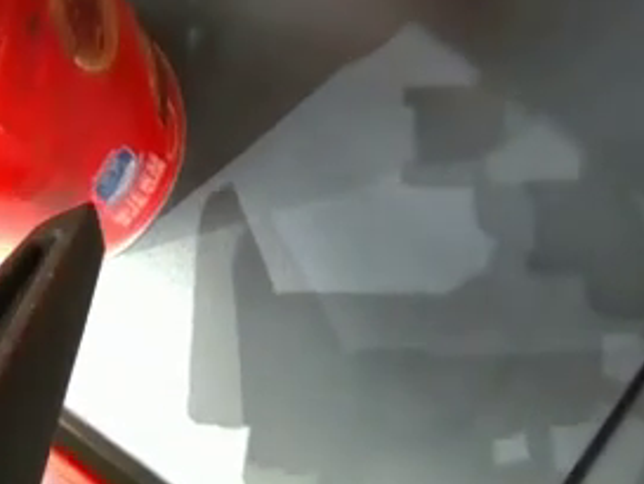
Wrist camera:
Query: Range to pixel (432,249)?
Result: ~19.7cm.
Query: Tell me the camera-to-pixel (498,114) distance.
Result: ~20.3cm.
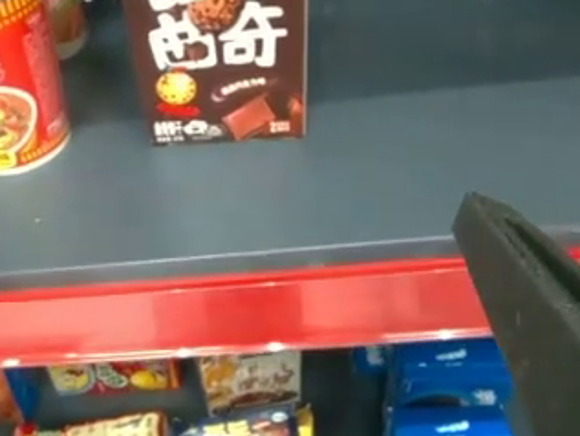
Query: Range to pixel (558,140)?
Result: ~34.1cm.
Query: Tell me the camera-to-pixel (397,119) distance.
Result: ~35.0cm.
